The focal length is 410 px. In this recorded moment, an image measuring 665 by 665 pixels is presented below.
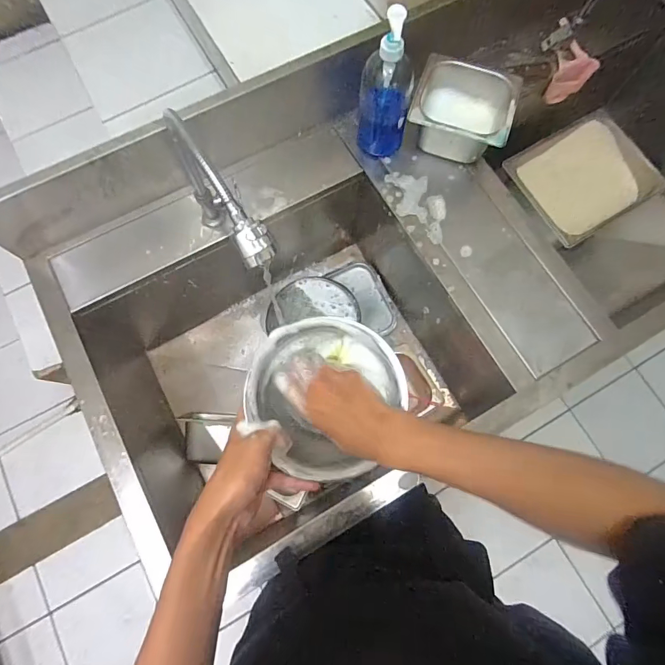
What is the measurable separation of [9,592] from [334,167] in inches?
65.76

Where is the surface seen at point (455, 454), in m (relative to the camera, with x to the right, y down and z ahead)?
(0.117, 0.116, 0.390)

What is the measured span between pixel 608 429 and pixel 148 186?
1892 millimetres

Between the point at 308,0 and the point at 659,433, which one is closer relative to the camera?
the point at 308,0

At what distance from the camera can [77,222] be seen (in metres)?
0.740

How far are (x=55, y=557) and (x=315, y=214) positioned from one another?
1441 mm

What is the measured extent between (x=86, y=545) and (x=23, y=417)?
0.553 m

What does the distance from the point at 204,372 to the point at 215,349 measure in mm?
66

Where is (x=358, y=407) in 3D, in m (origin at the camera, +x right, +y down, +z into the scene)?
(0.027, 0.079, 0.428)

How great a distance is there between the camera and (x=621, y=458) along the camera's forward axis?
5.477 feet

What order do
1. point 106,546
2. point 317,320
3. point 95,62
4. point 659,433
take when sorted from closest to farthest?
1. point 317,320
2. point 95,62
3. point 106,546
4. point 659,433

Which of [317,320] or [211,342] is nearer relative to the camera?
[317,320]

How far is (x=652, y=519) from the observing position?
0.291 metres

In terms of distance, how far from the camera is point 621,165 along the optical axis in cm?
110.5

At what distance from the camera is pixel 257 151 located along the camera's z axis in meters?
0.832

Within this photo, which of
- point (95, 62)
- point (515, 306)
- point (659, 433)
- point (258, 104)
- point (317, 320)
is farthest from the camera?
point (659, 433)

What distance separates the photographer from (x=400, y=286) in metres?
1.010

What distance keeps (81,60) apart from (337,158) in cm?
78.0

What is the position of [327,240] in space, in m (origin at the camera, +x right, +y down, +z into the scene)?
(-0.013, -0.241, 1.081)

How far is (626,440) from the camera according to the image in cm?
166.4

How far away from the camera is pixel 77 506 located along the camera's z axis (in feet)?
4.940

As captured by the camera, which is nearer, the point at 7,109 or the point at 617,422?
the point at 7,109

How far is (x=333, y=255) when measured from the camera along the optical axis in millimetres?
1122
